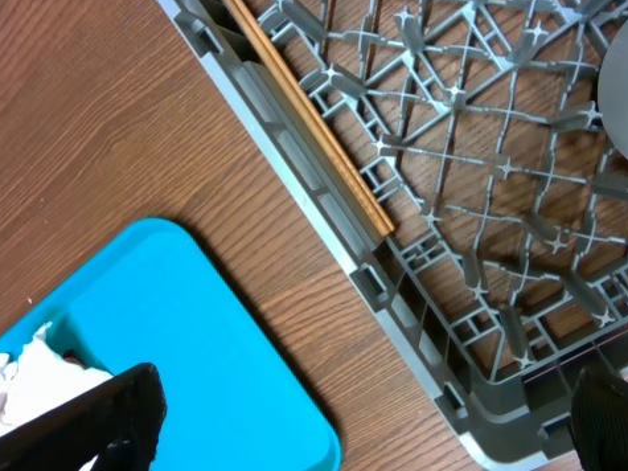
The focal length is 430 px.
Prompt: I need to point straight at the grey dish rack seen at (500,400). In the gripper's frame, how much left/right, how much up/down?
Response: It's 10.0 cm right and 18.0 cm down in the gripper's frame.

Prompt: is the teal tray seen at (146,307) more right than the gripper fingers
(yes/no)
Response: no

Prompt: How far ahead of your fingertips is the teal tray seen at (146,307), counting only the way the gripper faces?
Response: 27.7 cm ahead.

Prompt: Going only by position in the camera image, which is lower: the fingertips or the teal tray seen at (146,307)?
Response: In the camera image, the fingertips appear lower than the teal tray seen at (146,307).

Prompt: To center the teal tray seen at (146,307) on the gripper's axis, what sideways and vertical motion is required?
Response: The alignment correction needed for the teal tray seen at (146,307) in the tool frame is 21.9 cm left and 17.1 cm down.

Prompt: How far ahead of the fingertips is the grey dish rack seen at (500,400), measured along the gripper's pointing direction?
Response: That'd be 17.0 cm.

